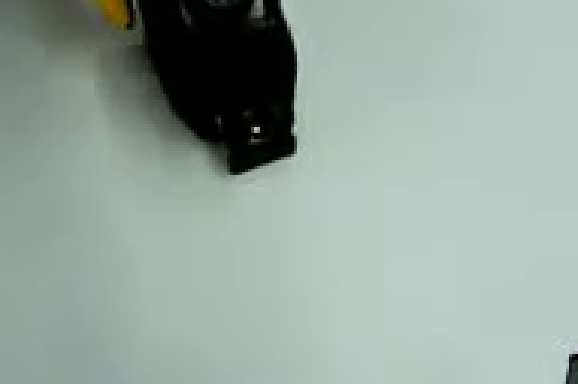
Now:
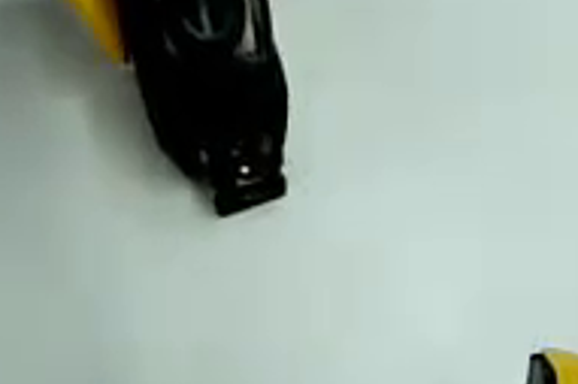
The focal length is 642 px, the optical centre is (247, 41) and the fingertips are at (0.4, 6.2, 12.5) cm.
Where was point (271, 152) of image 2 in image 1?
[282, 113]
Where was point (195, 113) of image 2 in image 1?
[205, 78]
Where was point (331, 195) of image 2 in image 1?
[335, 159]
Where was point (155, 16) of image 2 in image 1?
out of view
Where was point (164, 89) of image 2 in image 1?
[173, 54]
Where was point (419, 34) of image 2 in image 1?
[419, 5]
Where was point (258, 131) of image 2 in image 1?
[269, 94]
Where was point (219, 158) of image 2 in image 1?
[232, 121]
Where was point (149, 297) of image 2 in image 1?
[157, 262]
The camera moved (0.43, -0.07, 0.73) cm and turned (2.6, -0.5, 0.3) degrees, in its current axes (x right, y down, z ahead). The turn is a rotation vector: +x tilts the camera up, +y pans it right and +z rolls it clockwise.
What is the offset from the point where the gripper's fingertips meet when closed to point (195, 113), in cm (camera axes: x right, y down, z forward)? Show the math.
Match in image 1: (205, 78)
Lens distortion: small
Corrected for the turn = (205, 78) rotated by (-2.6, 0.5, -0.3) degrees = (211, 108)
Disparity in x = 211 - 195 = 16 px
Pixels from centre = 211 - 247 = -36 px
Depth = (focal length · move right - pixels from centre · move ahead) / disparity = (642 · 0.43 - (-36) · 0.73) / 16 = (276.06 - (-26.28)) / 16 = 302.34 / 16 = 18.9 cm
Right of the camera = (x - centre x) · depth / focal length = (195 - 247) · 18.9 / 642 = -1.5 cm
Down from the camera = (y - centre y) · depth / focal length = (113 - 41) · 18.9 / 642 = 2.1 cm
Offset = (right, down, depth) - fingertips = (-1.5, 2.1, 18.9) - (0.4, 6.2, 12.5) = (-1.9, -4.1, 6.4) cm
Would closing now pinch that exact spot? no
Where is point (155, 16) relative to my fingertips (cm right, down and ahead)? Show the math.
Match in image 1: out of view, so can't triangulate
Depth by eye ≈ 19.4 cm
Right of the camera = (x - centre x) · depth / focal length = (155 - 247) · 19.4 / 642 = -2.8 cm
Down from the camera = (y - centre y) · depth / focal length = (16 - 41) · 19.4 / 642 = -0.8 cm
Offset = (right, down, depth) - fingertips = (-2.8, -0.8, 19.4) - (0.4, 6.2, 12.5) = (-3.2, -7.0, 6.9) cm
Would closing now pinch that exact spot? no
